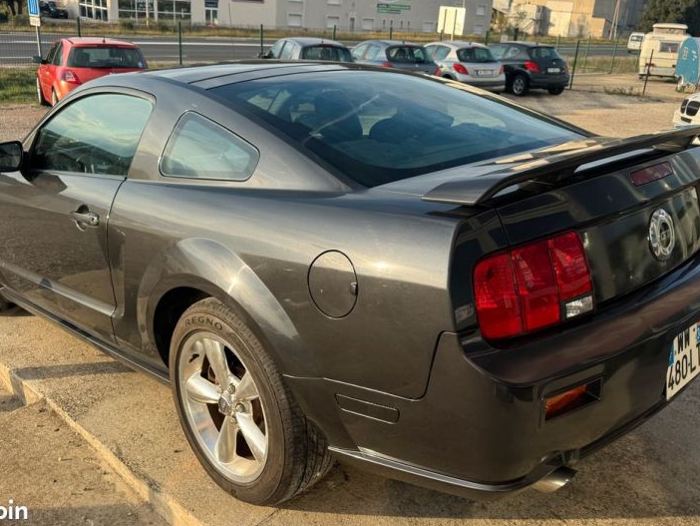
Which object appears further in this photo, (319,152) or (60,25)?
(60,25)

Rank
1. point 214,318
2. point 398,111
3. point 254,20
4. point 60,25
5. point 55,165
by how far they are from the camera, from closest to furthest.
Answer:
1. point 214,318
2. point 398,111
3. point 55,165
4. point 60,25
5. point 254,20

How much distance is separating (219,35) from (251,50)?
482 inches

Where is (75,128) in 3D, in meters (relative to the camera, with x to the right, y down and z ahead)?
(-1.35, -0.66, 3.35)

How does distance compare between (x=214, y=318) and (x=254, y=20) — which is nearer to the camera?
(x=214, y=318)

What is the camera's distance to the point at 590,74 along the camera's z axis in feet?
105

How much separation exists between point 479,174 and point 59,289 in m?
2.18

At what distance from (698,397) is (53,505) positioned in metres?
2.87

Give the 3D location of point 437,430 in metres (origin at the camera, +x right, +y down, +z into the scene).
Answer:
(0.24, 0.47, 1.90)

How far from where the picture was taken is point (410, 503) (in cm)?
249

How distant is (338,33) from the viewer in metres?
55.0

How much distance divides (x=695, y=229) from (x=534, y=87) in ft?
61.5

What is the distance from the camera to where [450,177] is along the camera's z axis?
222cm

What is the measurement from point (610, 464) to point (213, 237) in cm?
179

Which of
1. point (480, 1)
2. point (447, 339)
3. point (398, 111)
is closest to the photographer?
point (447, 339)

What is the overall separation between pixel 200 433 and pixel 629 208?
1.73m

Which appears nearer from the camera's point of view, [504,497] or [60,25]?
[504,497]

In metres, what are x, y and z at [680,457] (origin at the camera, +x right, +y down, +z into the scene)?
(1.34, 0.79, 2.77)

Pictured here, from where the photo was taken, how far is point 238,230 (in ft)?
7.49

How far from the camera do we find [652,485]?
8.50ft

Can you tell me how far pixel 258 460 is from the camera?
2.38 meters

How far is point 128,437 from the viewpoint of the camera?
2.87 metres

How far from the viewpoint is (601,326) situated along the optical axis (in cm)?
197
